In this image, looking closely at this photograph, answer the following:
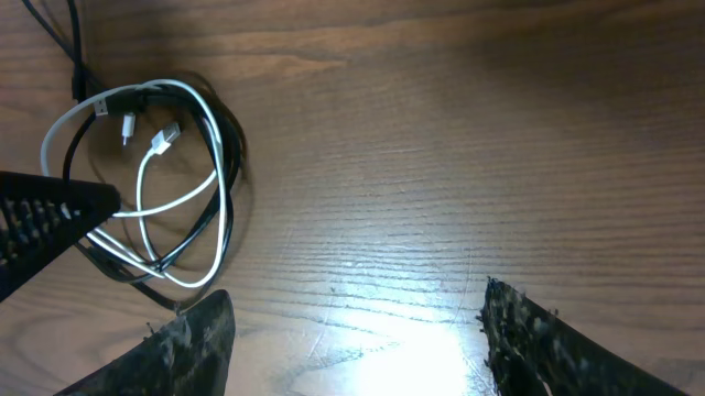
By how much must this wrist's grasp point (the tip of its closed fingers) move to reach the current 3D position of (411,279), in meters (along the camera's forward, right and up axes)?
(0.132, 0.040, -0.018)

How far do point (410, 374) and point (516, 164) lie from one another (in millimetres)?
150

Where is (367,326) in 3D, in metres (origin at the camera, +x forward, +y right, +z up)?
(0.239, 0.012, -0.087)

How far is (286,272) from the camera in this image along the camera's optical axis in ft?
0.83

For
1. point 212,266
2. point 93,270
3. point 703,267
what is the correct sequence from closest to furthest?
point 703,267
point 212,266
point 93,270

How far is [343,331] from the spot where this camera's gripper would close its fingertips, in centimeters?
16.1

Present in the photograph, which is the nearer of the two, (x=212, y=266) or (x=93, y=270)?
(x=212, y=266)

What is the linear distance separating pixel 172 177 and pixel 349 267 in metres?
0.15

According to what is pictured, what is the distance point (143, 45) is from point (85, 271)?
0.20 metres

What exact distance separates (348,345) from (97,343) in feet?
0.79

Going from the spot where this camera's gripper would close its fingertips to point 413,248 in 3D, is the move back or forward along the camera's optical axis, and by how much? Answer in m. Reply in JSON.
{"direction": "forward", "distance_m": 0.129}

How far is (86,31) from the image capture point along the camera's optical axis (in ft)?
0.91

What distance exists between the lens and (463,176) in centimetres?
21.0

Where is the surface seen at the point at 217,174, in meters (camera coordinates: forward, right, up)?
(0.247, -0.091, 0.015)

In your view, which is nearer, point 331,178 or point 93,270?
point 331,178

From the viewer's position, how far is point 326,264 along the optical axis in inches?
9.55

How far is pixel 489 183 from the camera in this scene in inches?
8.10

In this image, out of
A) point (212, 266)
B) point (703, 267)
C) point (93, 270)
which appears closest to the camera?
point (703, 267)

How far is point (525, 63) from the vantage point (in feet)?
0.63

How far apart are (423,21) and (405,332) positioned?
0.19 m

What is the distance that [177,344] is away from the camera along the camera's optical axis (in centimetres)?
7.2

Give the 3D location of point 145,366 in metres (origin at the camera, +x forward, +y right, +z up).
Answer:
(0.062, -0.036, -0.030)

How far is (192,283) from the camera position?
0.915 feet

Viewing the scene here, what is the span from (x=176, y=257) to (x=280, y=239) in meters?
0.09

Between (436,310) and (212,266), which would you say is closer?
(436,310)

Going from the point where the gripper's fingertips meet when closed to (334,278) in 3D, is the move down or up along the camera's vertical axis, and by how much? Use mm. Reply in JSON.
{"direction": "down", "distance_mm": 21}

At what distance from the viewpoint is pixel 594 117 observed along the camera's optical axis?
186 mm
